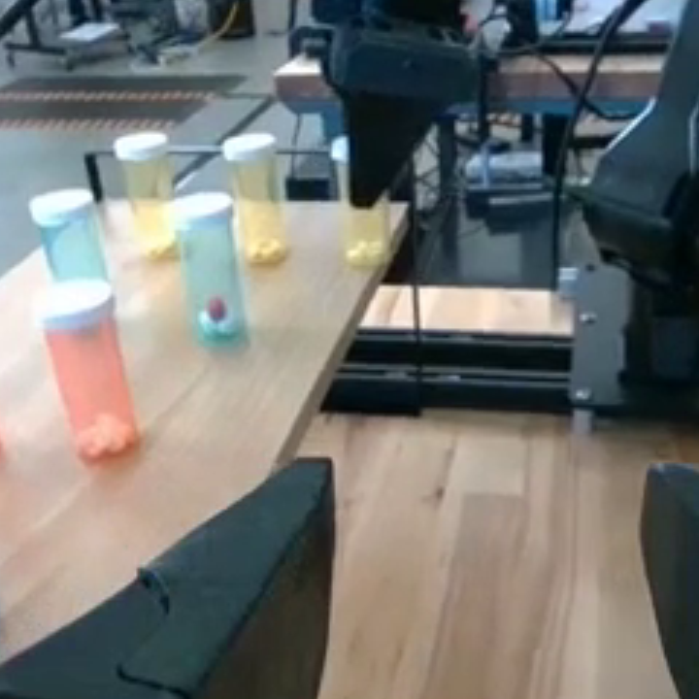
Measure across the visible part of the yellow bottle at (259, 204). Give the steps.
Physical size ≈ 6.6 cm
Edge pixels: (246, 134), (270, 263)
Size in the image = sqrt((270 - 246)^2 + (263 - 134)^2) = 131 px
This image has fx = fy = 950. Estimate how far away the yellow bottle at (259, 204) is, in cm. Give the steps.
Distance = focal length * physical size / size in the image = 950 * 6.6 / 131 = 47.9 cm
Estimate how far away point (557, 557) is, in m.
0.49
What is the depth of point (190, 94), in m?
4.76
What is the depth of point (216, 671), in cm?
6.1
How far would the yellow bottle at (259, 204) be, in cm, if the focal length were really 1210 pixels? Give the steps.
Distance = focal length * physical size / size in the image = 1210 * 6.6 / 131 = 61.0 cm
